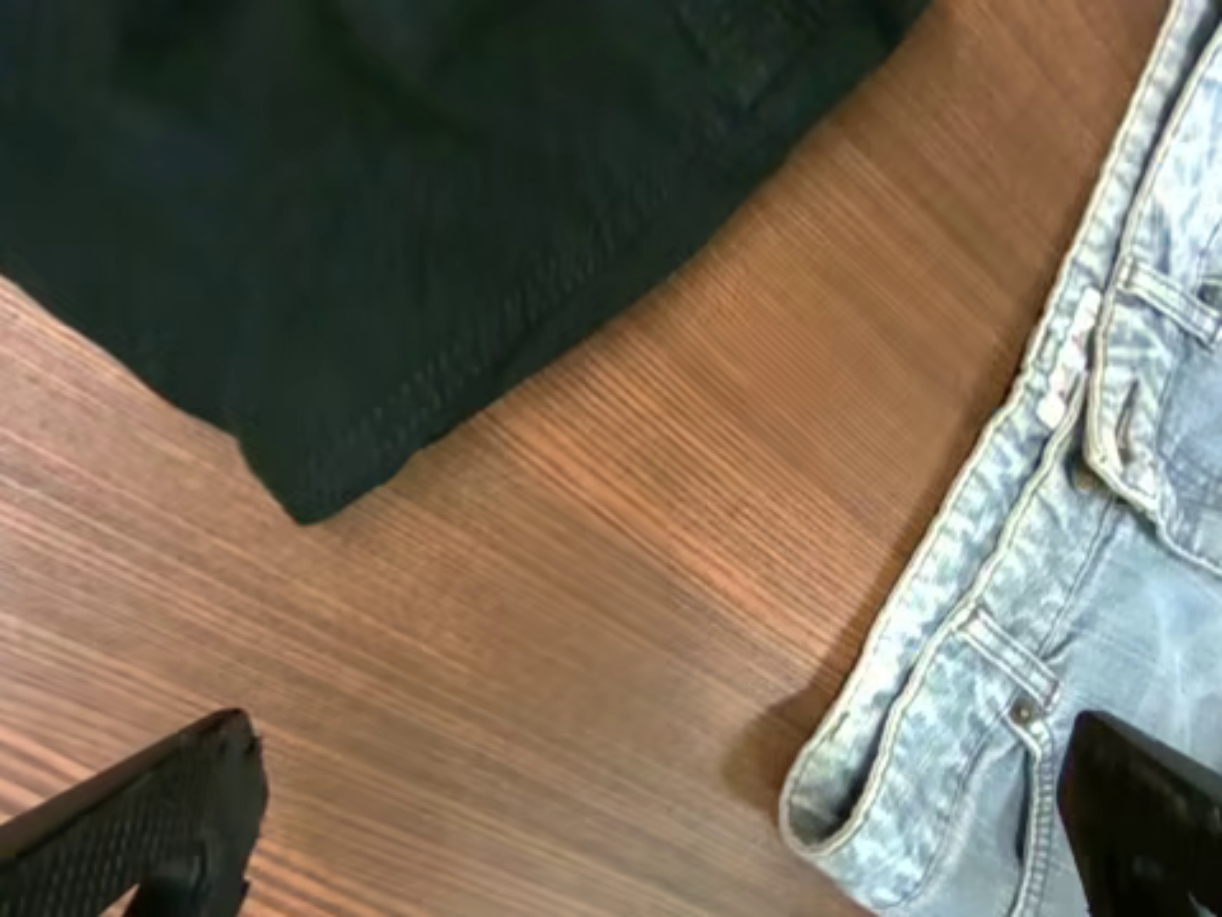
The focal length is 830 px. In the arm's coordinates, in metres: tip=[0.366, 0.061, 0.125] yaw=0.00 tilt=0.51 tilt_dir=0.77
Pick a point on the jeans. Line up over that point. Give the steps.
Jeans: at (1195, 564)
Spot straight below the gripper: (476, 530)
Gap right in the picture ≈ 0.265 m
Gap up in the picture ≈ -0.027 m
Picture right, in the arm's axes = (cos(yaw), sin(yaw)) = (cos(0.00), sin(0.00)) = (1.000, 0.000)
Picture up, in the arm's axes = (-sin(yaw), cos(yaw)) = (0.000, 1.000)
Move = gap right * picture right + gap up * picture up = 0.265 * (1.000, 0.000) + (-0.027) * (0.000, 1.000) = (0.265, -0.027) m
Goal = tip + move = (0.366, 0.061) + (0.265, -0.027) = (0.631, 0.034) m
Length of the move = sqrt(0.265^2 + (-0.027)^2) = 0.266 m
Lined up before moving (within 0.02 m)? 0.266 >= 0.02, so no
